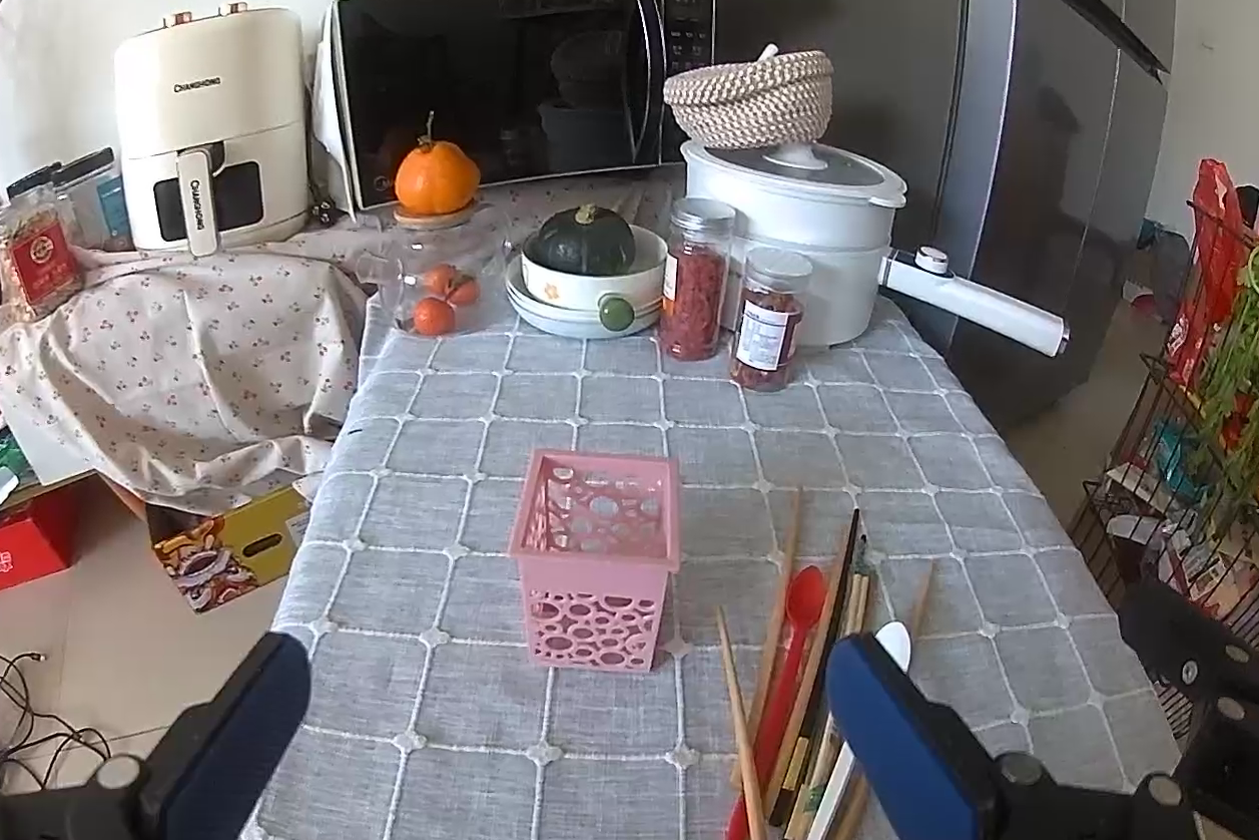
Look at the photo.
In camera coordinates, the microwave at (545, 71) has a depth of 58 centimeters.
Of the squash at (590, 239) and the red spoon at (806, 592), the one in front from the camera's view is the red spoon.
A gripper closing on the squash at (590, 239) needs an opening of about 10 centimeters.
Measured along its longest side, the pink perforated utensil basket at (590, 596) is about 11 centimeters.
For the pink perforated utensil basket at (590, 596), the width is 7 centimeters.
